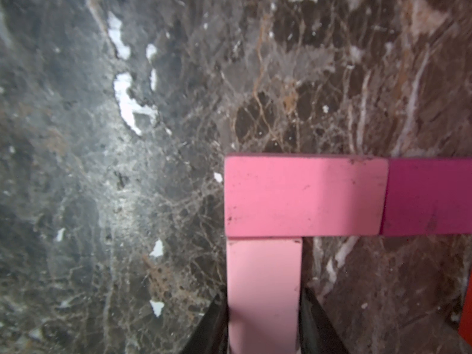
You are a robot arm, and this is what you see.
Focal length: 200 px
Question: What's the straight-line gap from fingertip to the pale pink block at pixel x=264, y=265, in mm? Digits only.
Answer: 25

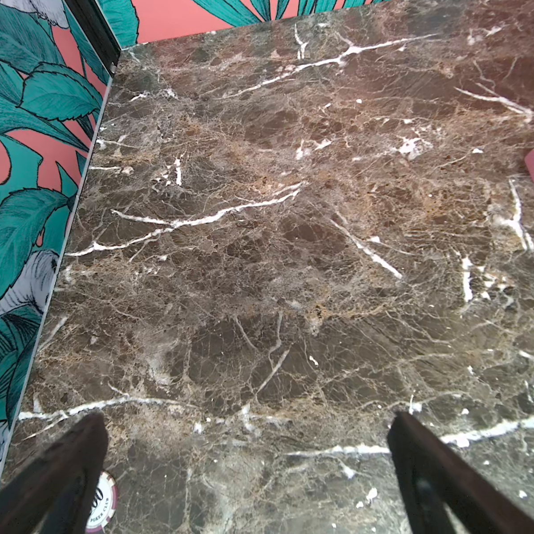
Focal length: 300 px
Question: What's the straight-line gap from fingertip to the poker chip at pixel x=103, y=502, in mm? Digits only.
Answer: 240

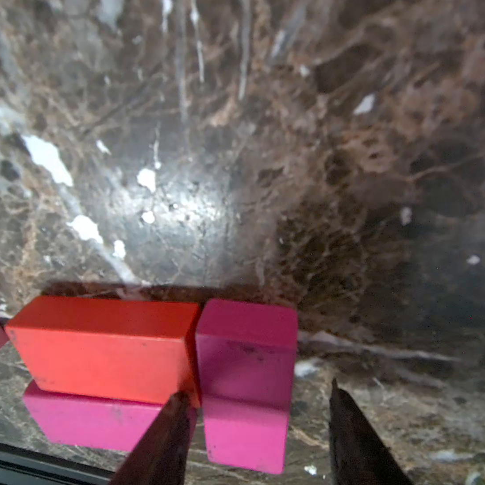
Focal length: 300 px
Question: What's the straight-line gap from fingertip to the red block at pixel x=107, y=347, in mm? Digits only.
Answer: 49

